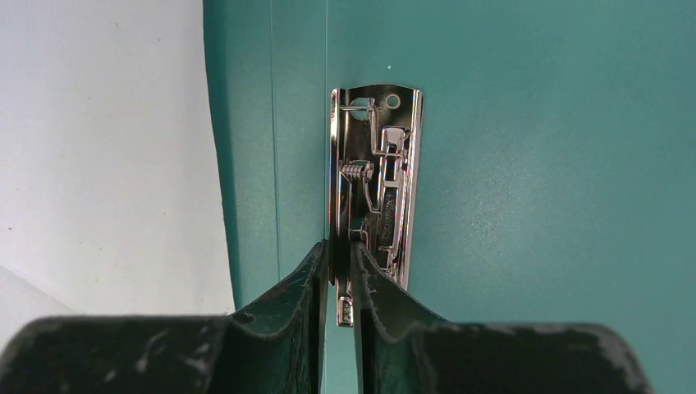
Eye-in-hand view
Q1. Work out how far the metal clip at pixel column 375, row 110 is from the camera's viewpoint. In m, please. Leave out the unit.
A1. 0.133

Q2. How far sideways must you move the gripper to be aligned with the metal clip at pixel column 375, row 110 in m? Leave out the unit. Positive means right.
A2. 0.014

